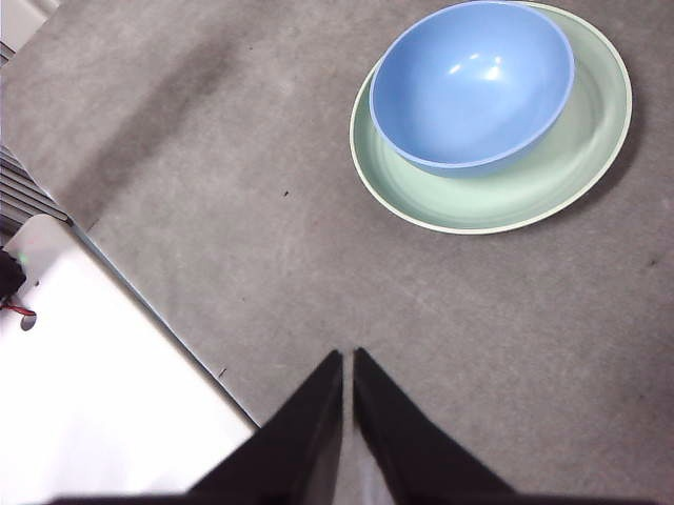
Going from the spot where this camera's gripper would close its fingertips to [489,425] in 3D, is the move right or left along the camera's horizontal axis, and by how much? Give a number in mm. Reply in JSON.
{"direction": "right", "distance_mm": 90}

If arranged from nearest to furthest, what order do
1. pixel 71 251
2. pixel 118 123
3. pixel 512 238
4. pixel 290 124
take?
1. pixel 512 238
2. pixel 290 124
3. pixel 71 251
4. pixel 118 123

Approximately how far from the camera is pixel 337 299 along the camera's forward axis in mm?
365

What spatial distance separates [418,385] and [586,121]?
22.0 centimetres

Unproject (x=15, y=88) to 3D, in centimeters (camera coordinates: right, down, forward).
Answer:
(-42.1, -20.7, 60.5)

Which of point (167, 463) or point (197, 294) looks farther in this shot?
point (197, 294)

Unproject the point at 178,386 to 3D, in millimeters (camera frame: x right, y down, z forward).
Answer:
(-134, 109, 382)

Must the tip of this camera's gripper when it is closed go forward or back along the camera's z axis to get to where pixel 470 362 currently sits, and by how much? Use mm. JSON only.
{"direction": "forward", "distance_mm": 195}

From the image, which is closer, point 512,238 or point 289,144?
point 512,238

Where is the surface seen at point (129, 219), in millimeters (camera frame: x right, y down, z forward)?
(-210, -31, 463)

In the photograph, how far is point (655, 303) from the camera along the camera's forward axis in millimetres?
293

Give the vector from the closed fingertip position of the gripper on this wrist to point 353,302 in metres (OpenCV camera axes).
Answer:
(0.005, 0.010, 0.237)

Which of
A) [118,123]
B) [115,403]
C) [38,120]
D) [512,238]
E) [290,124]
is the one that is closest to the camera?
[512,238]

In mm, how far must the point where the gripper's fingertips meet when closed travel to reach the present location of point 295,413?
36

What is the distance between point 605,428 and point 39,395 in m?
0.450

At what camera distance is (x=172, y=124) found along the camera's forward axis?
1.605 feet

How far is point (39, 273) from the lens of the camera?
477 millimetres

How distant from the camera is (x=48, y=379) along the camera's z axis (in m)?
0.427

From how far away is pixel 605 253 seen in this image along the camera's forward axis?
0.313 meters

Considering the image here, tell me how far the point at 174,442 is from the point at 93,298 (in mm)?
164

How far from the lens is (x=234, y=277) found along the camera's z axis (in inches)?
15.81

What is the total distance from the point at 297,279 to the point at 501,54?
23.3 centimetres

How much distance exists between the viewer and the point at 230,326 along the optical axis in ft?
1.268

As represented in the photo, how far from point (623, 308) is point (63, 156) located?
555 mm

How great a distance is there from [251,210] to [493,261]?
0.210 m

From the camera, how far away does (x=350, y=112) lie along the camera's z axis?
0.424m

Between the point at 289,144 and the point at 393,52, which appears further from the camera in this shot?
the point at 289,144
